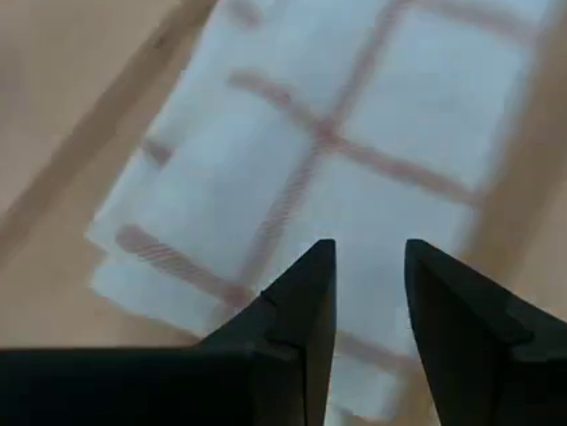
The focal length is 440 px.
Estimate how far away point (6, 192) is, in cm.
13.7
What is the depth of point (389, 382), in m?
0.140
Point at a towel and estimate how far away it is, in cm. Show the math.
Pixel: (333, 124)
Edge pixels: (189, 66), (489, 186)
Apparent span = √((489 − 189)² + (186 − 66)²) = 323 px
Actual span ≈ 11.3 cm
Depth = focal length × actual span ÷ apparent span = 440 × 11.3 ÷ 323 = 15.4 cm
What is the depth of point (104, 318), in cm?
13.4
